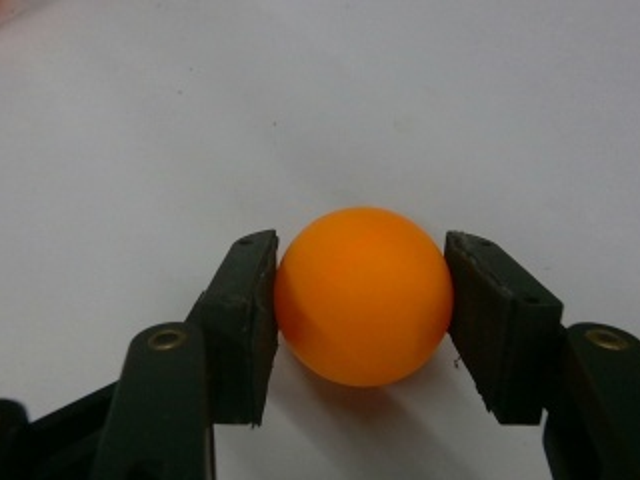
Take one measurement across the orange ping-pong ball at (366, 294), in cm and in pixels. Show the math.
Real size ≈ 3.3 cm
Edges: (366, 206), (366, 386)
Size in pixels = 386 - 206 = 180 px
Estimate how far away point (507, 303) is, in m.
0.068
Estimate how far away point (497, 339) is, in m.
0.071
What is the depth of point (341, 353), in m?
0.076
